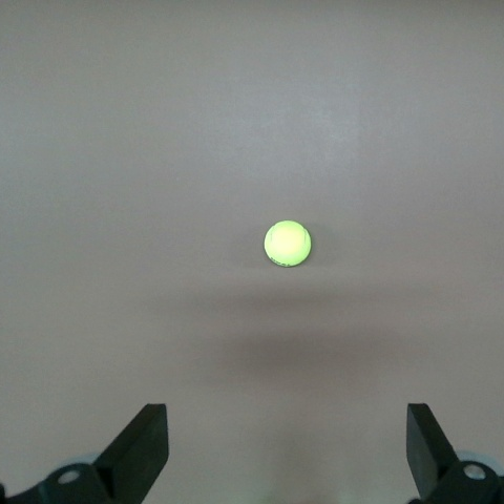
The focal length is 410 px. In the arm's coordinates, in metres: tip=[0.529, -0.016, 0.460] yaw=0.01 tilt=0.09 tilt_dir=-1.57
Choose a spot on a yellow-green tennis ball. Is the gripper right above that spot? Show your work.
Yellow-green tennis ball: at (288, 238)
Where the gripper would land: (306, 247)
Error right in the picture ≈ -0.026 m
Error up in the picture ≈ 0.012 m
Picture right, in the arm's axes = (cos(yaw), sin(yaw)) = (cos(0.01), sin(0.01)) = (1.000, 0.010)
Picture up, in the arm's axes = (-sin(yaw), cos(yaw)) = (-0.010, 1.000)
Move = error right · picture right + error up · picture up = -0.026 · (1.000, 0.010) + 0.012 · (-0.010, 1.000) = (-0.026, 0.012) m
Goal = tip + move = (0.529, -0.016) + (-0.026, 0.012) = (0.503, -0.004) m
Length of the move = √((-0.026)² + 0.012²) = 0.029 m
Lined up (within 0.02 m)? 0.029 ≥ 0.02, so no
